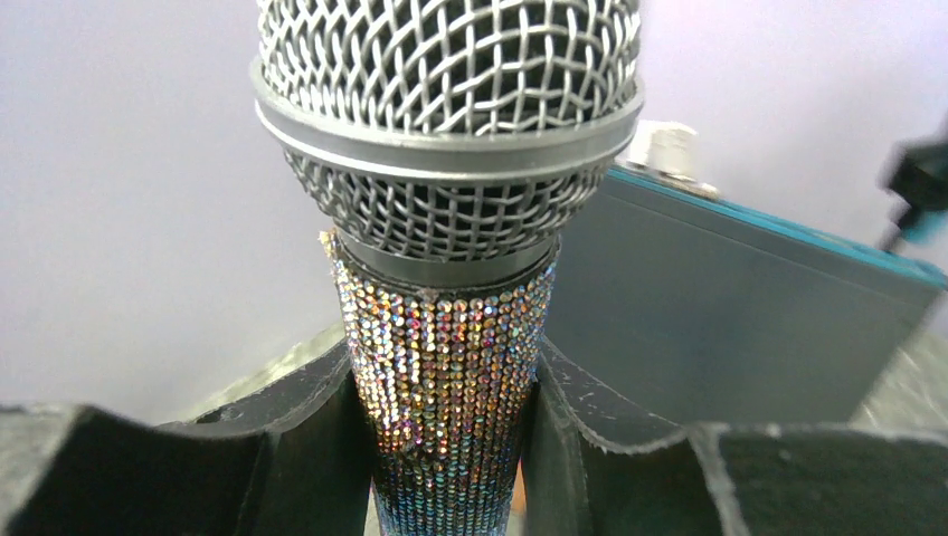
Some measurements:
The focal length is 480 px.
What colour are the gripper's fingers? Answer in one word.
Black
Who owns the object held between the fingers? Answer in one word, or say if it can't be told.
Unknown
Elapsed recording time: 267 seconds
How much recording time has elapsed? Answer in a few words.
267 seconds
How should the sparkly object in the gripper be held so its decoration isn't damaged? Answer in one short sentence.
Grip it gently but firmly around the handle, without scraping the rhinestones.
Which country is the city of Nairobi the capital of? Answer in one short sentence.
Nairobi is the capital of Kenya.
